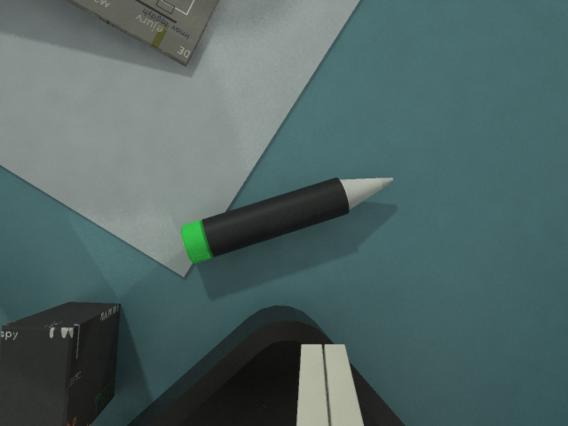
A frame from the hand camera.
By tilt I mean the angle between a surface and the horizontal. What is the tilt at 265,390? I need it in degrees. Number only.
0
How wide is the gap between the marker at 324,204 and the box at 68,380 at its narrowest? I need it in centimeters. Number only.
3.5
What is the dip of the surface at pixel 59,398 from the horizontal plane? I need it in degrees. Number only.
1
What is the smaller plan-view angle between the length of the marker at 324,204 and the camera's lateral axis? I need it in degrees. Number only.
18
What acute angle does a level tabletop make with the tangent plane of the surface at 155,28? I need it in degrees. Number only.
12
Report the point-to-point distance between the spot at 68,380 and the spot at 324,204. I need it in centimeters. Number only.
10.7
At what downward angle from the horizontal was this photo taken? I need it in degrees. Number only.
84
